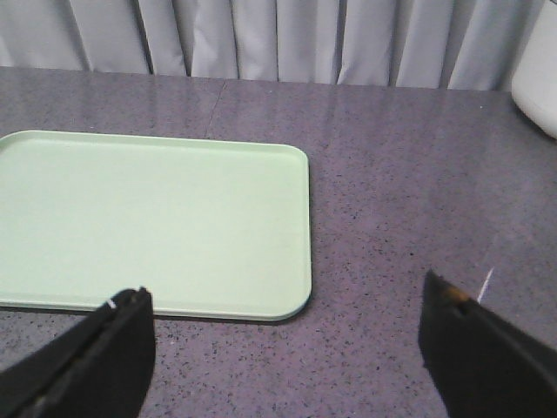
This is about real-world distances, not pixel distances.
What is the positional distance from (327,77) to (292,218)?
363 millimetres

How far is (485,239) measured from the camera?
42.8 centimetres

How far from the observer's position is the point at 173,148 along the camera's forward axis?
0.540 metres

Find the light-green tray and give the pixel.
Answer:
(149,217)

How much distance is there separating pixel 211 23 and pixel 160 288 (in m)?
0.478

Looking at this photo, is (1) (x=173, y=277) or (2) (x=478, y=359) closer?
(2) (x=478, y=359)

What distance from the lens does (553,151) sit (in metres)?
0.568

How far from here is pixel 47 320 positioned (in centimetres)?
33.7

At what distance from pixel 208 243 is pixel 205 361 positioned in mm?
122

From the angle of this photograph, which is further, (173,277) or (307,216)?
(307,216)

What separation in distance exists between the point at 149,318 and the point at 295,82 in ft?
2.156

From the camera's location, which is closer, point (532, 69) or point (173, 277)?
point (173, 277)

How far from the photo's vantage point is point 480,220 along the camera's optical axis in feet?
1.480

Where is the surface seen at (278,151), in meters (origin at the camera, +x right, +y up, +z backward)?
(0.004, 0.060, -0.538)

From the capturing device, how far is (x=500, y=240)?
427mm

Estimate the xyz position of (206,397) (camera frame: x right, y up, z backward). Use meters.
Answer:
(-0.047, -0.135, -0.293)

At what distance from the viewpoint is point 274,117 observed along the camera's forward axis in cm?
62.4

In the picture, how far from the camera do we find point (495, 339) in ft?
0.269
